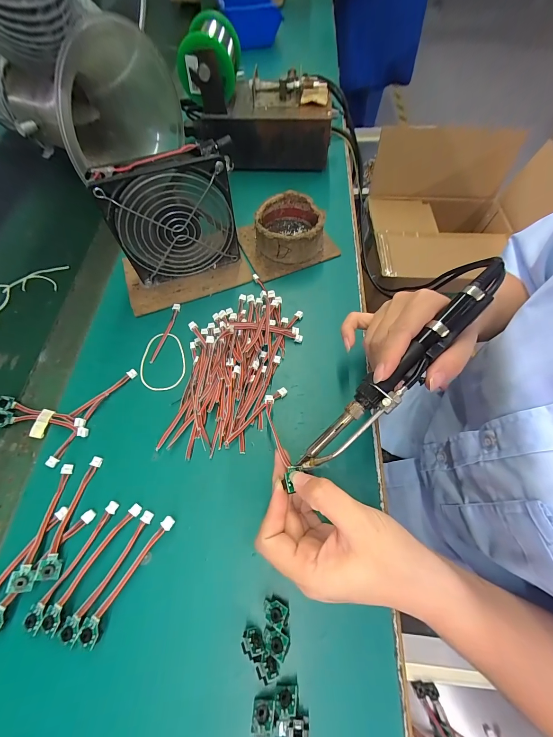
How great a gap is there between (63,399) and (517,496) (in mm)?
392

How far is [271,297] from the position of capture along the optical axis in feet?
1.07

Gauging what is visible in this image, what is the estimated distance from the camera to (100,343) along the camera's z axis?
1.044 feet

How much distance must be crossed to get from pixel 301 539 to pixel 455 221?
1.07m

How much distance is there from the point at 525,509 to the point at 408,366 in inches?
4.80

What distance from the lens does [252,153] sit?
0.43 m

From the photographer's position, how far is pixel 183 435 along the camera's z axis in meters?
0.27

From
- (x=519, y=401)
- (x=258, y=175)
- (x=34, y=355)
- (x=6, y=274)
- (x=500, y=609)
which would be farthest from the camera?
(x=258, y=175)

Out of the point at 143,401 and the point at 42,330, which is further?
the point at 42,330

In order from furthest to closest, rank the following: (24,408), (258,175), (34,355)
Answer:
(258,175) → (34,355) → (24,408)

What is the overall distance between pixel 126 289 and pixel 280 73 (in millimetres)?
879

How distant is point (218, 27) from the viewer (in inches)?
14.50

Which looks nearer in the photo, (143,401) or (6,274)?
(143,401)

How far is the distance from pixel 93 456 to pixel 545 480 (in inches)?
13.65

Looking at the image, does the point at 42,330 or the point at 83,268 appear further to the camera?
the point at 83,268

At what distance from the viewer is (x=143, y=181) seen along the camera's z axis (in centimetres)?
24.7

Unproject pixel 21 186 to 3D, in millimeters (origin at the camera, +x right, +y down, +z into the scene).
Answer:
(-398, -284, 448)

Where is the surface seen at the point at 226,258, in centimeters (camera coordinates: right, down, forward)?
(-6.1, -13.5, 35.2)

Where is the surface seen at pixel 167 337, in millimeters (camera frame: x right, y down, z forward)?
(-119, -33, 315)

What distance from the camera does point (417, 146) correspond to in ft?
2.74

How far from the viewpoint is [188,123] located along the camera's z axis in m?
0.41

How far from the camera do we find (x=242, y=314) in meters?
0.32

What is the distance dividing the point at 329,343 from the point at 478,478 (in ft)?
0.58
